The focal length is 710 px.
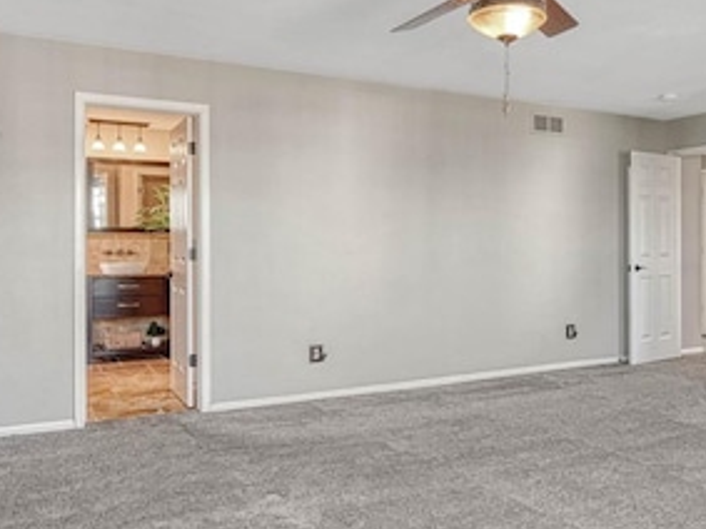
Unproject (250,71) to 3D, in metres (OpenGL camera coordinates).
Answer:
(-0.72, 1.41, -5.18)

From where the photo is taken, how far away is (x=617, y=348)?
6874mm

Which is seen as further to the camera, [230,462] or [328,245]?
[328,245]

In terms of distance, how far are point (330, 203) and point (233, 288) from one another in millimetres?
995

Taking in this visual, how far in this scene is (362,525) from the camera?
3063mm

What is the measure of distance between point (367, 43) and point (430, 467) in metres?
2.63

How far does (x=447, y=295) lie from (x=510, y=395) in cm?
101

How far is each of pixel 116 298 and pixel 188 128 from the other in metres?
2.60

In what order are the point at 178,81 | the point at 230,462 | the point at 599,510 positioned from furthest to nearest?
the point at 178,81
the point at 230,462
the point at 599,510

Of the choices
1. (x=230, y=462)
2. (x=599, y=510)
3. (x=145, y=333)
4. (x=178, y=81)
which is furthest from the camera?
(x=145, y=333)

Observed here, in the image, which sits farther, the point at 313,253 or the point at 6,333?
the point at 313,253

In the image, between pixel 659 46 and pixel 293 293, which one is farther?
pixel 293 293

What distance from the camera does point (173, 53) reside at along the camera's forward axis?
4.88 metres

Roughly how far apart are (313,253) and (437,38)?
1.89 metres

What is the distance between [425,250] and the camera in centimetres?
587

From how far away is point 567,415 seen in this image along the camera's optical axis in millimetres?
4842

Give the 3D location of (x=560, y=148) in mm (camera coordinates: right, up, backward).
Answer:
(1966, 1094, -6514)

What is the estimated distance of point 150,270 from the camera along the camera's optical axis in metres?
7.38

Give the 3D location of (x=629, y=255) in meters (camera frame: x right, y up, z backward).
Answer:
(2.75, 0.09, -6.81)

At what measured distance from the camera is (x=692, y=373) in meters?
6.28

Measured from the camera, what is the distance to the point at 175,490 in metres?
3.56

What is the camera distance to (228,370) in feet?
16.9

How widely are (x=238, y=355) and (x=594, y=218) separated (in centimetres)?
368
